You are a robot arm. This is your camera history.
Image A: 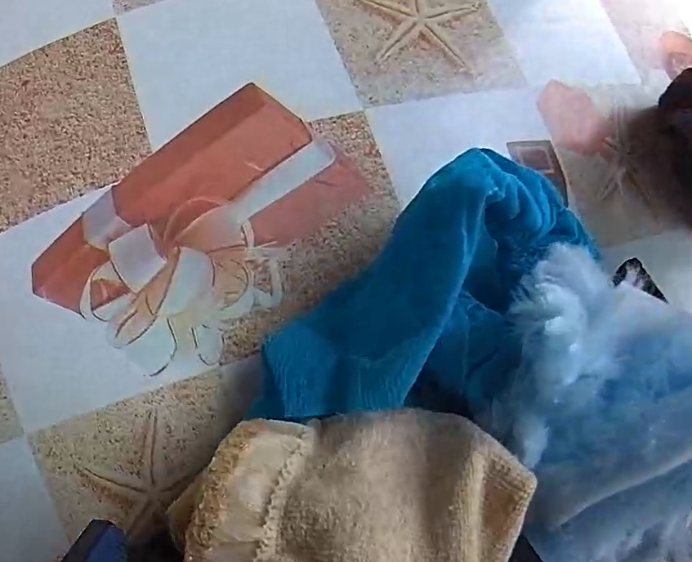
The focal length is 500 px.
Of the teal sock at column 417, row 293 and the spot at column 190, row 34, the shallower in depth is the teal sock at column 417, row 293.
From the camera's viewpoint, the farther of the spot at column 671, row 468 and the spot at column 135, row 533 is the spot at column 135, row 533.
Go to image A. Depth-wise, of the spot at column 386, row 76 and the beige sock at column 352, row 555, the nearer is the beige sock at column 352, row 555.
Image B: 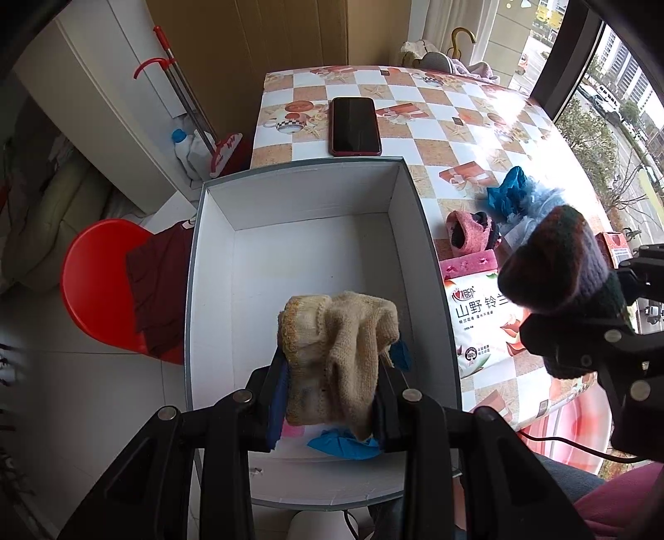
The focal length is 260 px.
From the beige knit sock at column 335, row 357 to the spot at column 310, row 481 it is 7 inches.
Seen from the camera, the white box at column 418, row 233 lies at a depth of 8 inches.
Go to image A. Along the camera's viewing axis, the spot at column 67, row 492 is 5 inches out.
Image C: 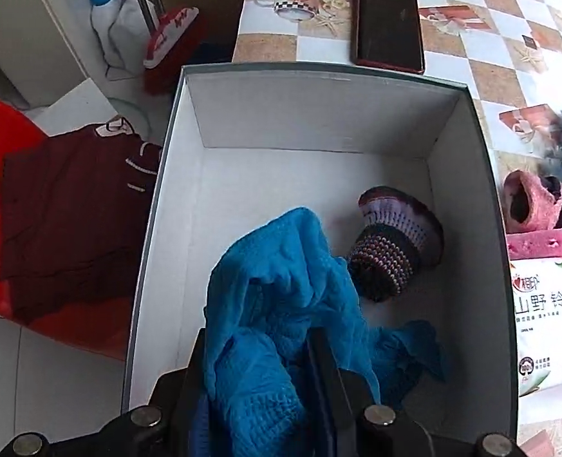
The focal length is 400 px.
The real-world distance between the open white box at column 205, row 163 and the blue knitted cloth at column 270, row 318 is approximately 10 inches.
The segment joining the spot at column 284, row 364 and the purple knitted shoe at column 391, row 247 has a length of 7 inches.
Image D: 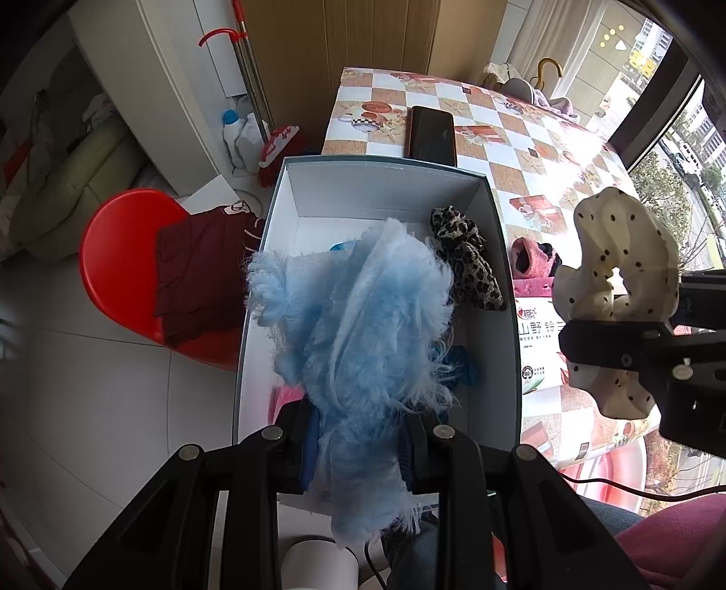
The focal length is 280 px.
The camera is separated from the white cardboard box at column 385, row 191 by 11 inches.
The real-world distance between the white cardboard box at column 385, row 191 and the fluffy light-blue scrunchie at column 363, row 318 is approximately 9 inches.
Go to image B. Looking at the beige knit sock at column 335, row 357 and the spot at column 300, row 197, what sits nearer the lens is the beige knit sock at column 335, row 357.
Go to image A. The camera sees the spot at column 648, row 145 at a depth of 7 inches.
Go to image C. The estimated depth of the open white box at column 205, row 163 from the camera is 13 inches.
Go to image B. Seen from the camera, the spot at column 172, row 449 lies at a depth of 2 inches.
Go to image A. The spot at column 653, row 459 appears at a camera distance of 3 inches.
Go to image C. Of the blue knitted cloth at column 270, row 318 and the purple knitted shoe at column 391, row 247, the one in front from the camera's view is the blue knitted cloth.
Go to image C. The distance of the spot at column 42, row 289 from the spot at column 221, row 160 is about 16 inches.
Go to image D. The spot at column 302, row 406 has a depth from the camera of 4 inches.
